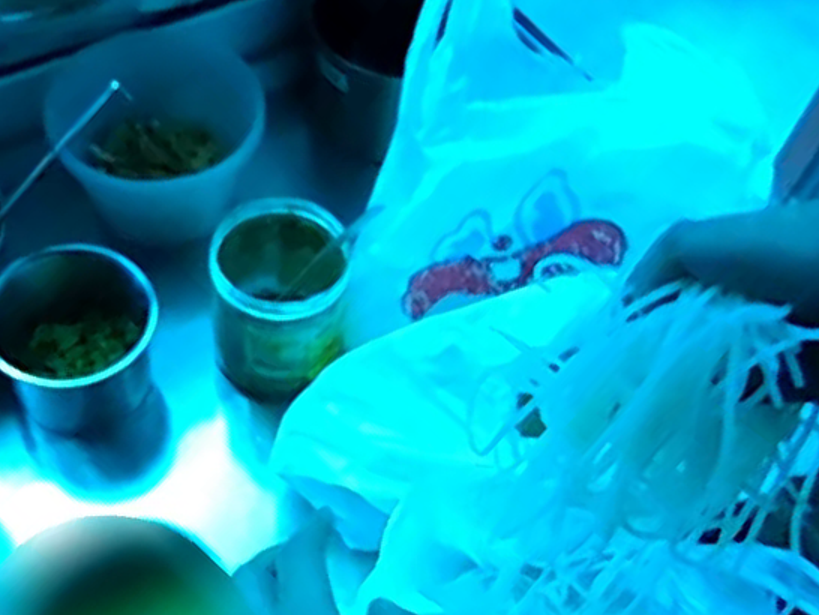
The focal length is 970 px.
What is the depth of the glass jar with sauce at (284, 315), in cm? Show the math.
Opposite edges: (276, 198), (276, 404)
Actual size ≈ 15.3 cm
Size in the image = 404 − 198 = 206 px
Distance = focal length × actual size / size in the image = 970 × 15.3 / 206 = 72.0 cm
